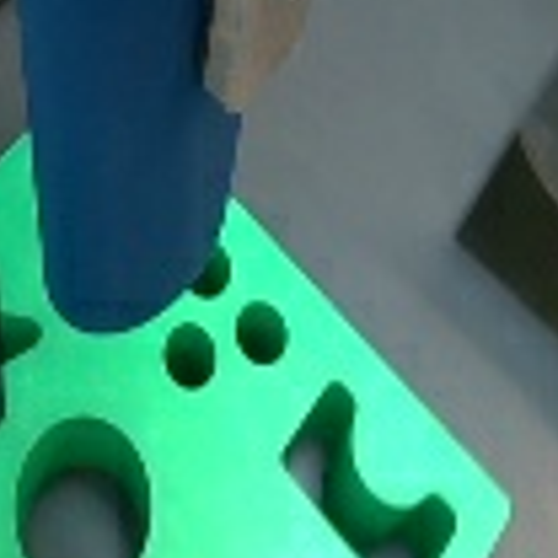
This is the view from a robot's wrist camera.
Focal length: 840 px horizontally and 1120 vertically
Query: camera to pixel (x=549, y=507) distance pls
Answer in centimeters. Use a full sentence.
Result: Relative to the camera, pixel (x=549, y=507) sits at a depth of 42.0 centimeters.
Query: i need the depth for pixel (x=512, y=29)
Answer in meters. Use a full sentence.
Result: Pixel (x=512, y=29) has a depth from the camera of 0.518 meters.
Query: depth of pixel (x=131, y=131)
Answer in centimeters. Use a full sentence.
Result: Pixel (x=131, y=131) sits 13.8 centimeters from the camera.
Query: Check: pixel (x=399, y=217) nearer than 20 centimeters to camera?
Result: Nope
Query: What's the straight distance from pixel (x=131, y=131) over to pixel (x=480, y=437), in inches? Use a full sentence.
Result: The distance of pixel (x=131, y=131) from pixel (x=480, y=437) is about 12.5 inches.
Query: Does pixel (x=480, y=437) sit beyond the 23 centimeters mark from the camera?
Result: Yep
